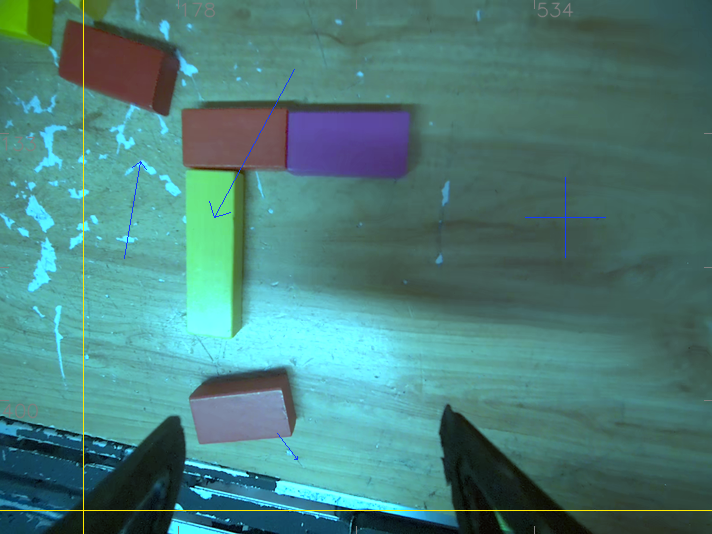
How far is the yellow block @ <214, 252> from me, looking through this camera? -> 16.9 centimeters or so.
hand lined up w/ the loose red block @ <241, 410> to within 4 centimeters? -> No
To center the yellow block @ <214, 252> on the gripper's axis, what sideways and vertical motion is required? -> Move 5.7 centimeters left and 1.7 centimeters up.
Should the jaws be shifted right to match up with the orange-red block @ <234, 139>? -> No
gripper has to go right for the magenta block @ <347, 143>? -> Yes
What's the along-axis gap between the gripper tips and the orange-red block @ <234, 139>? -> About 10.5 centimeters along the axis.
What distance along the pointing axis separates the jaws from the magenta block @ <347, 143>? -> 9.6 centimeters.
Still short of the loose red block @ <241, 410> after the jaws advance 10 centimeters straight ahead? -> No
